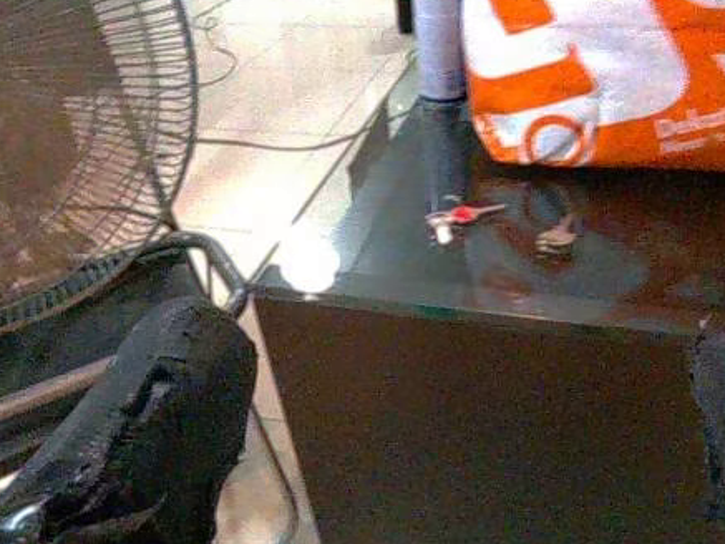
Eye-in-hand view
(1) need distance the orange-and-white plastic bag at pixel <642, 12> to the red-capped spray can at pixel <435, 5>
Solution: Around 261 mm.
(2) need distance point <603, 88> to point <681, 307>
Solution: Around 214 mm.
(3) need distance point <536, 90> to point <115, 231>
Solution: Around 434 mm.
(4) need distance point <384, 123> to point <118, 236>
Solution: Around 308 mm.
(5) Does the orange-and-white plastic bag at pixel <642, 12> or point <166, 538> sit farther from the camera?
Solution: The orange-and-white plastic bag at pixel <642, 12> sits farther back.
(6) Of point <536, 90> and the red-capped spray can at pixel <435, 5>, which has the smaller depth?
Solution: Point <536, 90> is closer.
